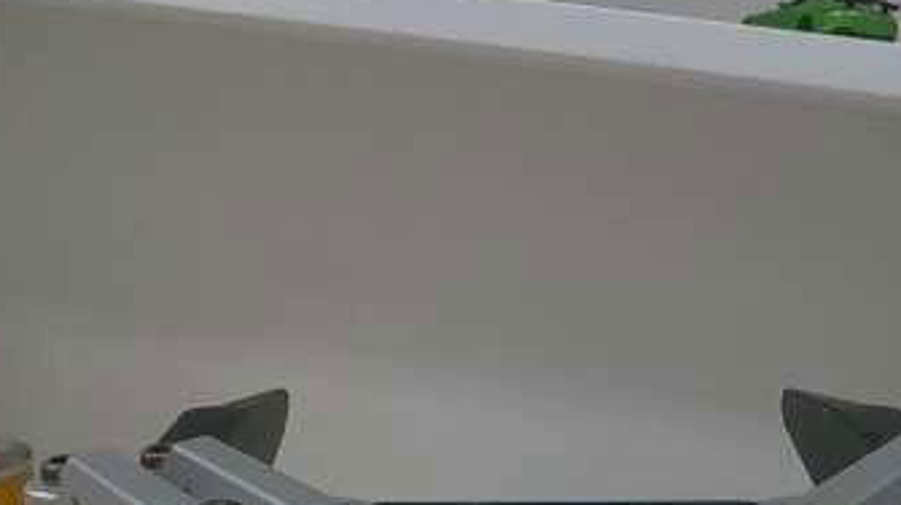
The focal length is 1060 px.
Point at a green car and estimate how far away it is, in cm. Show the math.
Pixel: (824, 12)
Opposite edges: (769, 7), (900, 22)
Apparent size = sqrt((900 - 769)^2 + (22 - 7)^2) = 132 px
True size: about 5.3 cm
Distance = focal length * true size / apparent size = 1060 * 5.3 / 132 = 42.6 cm
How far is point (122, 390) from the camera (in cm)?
65.4
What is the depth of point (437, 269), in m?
0.623
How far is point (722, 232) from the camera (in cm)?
59.9
